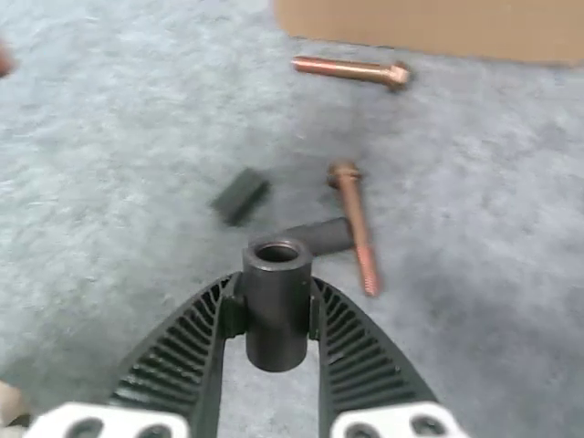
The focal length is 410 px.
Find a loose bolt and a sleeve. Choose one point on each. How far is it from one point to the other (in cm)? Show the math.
Loose bolt: at (354, 219), depth ≈ 22.3 cm
Sleeve: at (274, 315), depth ≈ 11.6 cm
Gap in the image plane ≈ 4.6 cm
Depth gap = 22.3 - 11.6 = 10.7 cm
Straight-line distance = √(gap in the image plane² + depth gap²) = √(4.6² + 10.7²) = 11.6 cm
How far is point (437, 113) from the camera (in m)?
0.251
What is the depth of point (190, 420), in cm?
7.7
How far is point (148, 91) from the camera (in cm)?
29.2
